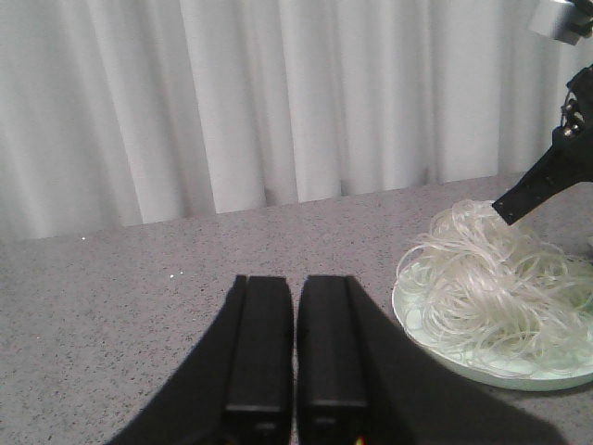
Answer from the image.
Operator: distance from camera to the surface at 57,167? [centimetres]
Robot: approximately 69.0 centimeters
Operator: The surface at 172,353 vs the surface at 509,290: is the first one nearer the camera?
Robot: no
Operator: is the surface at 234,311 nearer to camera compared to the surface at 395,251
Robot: yes
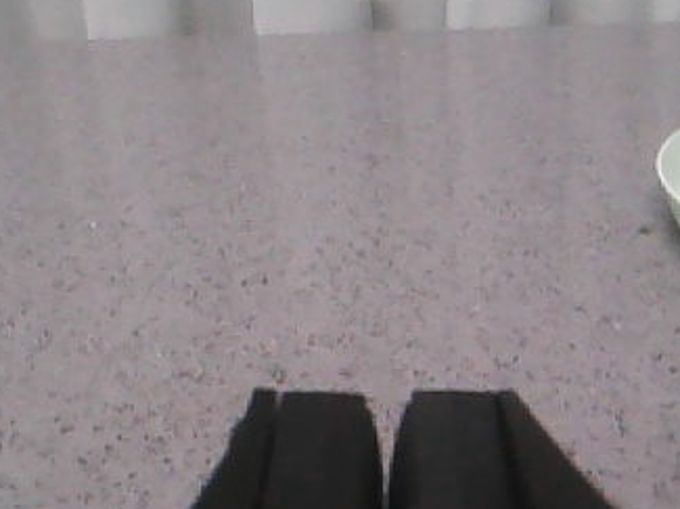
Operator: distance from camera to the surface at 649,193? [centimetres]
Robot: approximately 40.7 centimeters
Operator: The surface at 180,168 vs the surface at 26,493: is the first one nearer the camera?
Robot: no
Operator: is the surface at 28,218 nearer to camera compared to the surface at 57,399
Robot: no
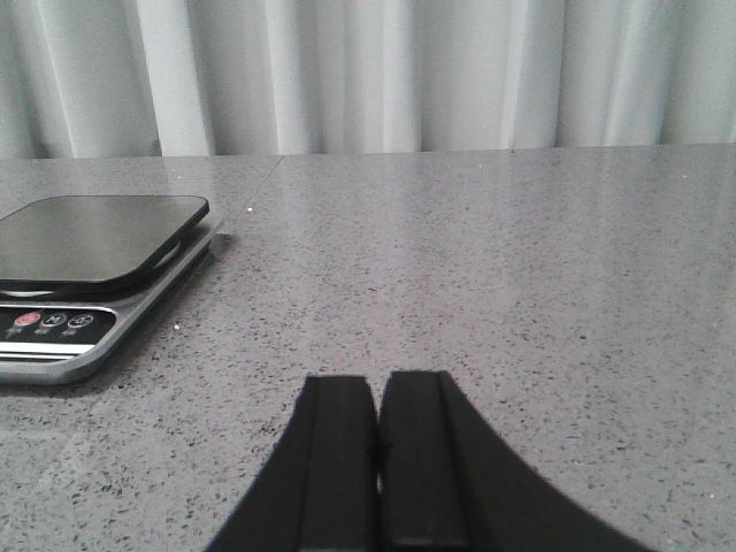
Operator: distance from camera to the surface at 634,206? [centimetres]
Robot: approximately 48.2 centimeters
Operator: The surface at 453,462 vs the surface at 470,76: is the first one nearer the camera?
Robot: yes
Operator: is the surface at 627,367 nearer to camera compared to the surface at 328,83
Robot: yes
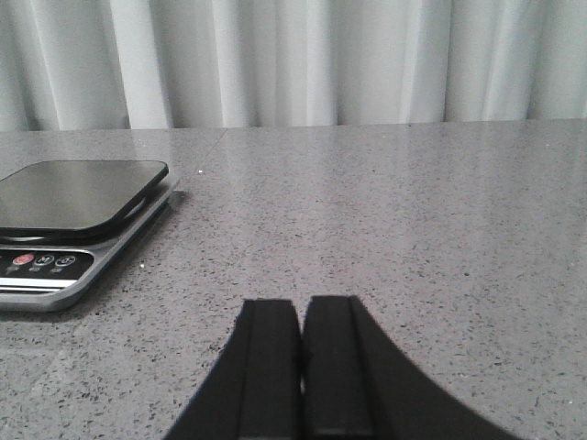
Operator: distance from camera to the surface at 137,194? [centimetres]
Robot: approximately 35.6 centimeters
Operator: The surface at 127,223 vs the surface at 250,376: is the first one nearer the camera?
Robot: no
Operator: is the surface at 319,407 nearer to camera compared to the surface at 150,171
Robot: yes
